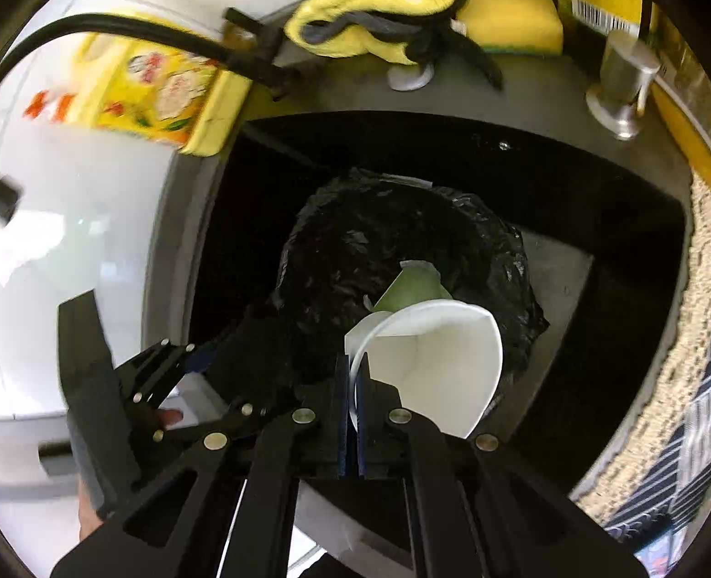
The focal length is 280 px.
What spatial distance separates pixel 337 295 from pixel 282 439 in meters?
0.29

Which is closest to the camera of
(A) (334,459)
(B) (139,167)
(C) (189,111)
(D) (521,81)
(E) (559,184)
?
(A) (334,459)

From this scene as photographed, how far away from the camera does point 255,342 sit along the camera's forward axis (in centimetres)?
19.0

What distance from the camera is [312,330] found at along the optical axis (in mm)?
327

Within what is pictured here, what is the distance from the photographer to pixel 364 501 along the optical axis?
0.20 m

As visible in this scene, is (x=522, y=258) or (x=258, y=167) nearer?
(x=522, y=258)

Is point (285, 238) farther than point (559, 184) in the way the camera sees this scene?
Yes

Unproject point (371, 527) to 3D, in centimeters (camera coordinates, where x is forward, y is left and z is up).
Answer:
(16.8, -1.5, -19.4)

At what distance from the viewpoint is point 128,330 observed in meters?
0.31

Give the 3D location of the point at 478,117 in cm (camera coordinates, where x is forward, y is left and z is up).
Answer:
(13.3, -7.4, 10.2)

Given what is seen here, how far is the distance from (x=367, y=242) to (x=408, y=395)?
202mm

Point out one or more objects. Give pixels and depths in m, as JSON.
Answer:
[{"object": "pale green scrap", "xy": [409, 289], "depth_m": 0.322}, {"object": "white paper cup", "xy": [444, 355], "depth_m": 0.151}]

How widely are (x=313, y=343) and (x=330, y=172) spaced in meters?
0.23

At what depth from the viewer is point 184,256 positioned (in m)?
0.32

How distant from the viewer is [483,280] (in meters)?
0.18

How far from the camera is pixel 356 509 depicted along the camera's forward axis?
0.605 ft

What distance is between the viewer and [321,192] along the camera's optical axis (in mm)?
256

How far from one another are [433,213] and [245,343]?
189 mm
